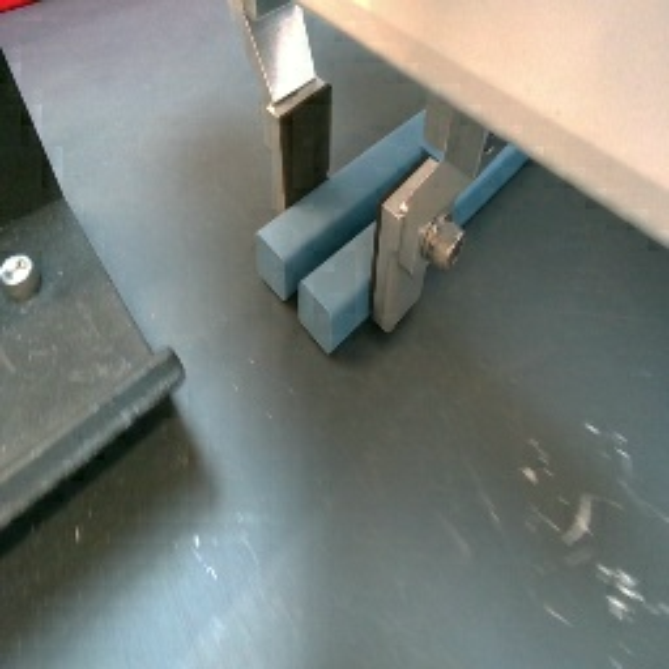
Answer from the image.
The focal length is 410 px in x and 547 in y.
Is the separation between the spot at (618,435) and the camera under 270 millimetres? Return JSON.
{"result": true}

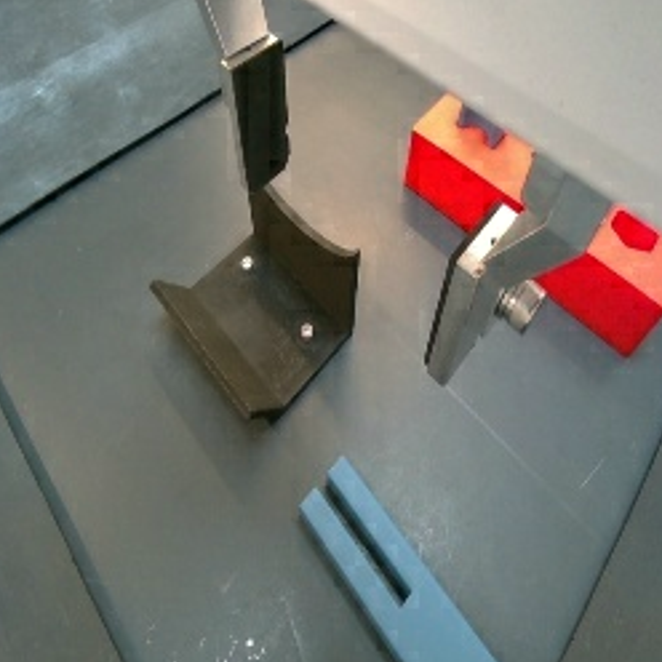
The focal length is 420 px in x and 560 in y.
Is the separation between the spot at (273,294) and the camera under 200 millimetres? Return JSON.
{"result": false}

